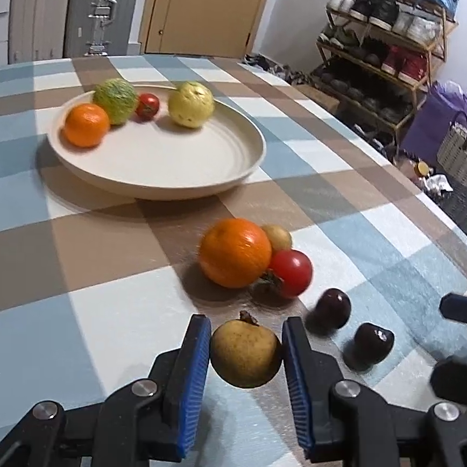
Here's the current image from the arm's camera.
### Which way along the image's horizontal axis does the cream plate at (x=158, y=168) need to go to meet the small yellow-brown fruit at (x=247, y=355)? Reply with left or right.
right

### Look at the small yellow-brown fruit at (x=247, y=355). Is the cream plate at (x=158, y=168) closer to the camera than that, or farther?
farther

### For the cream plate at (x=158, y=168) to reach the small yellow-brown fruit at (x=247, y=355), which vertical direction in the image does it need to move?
down

